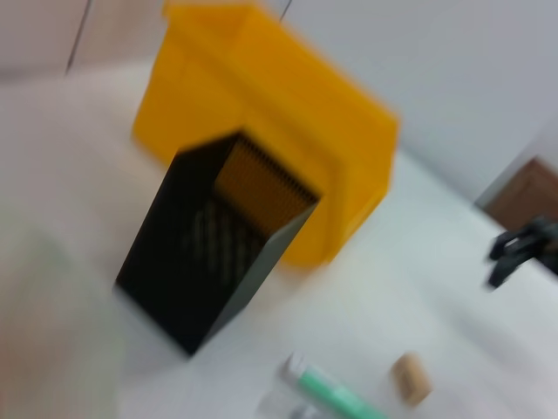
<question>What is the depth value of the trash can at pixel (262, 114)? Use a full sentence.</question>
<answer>From the look of it, the trash can at pixel (262, 114) is 42.2 cm from the camera.</answer>
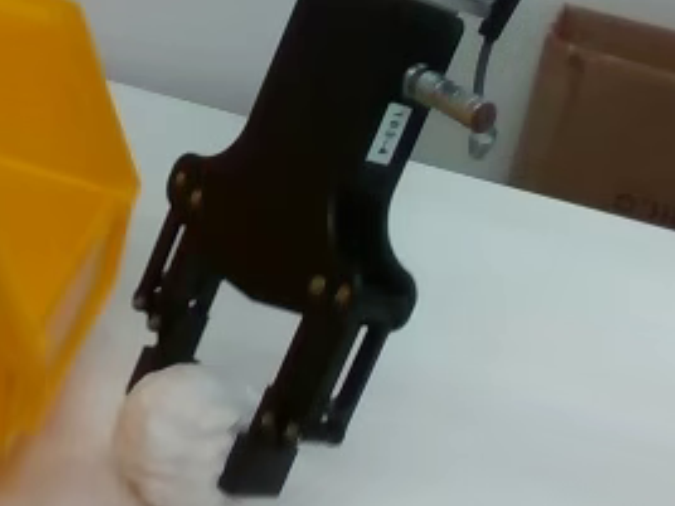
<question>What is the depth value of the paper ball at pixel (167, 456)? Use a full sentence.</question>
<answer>From the look of it, the paper ball at pixel (167, 456) is 46.1 cm from the camera.</answer>
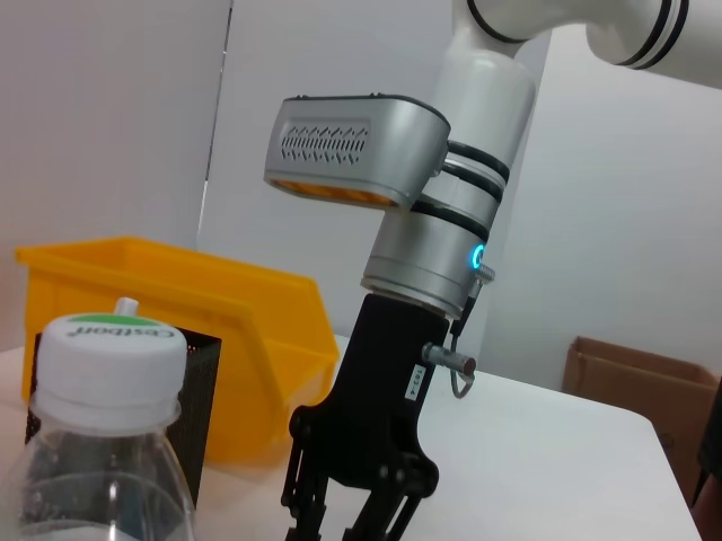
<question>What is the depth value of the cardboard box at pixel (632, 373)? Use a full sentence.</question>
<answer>From the look of it, the cardboard box at pixel (632, 373) is 248.1 cm from the camera.</answer>
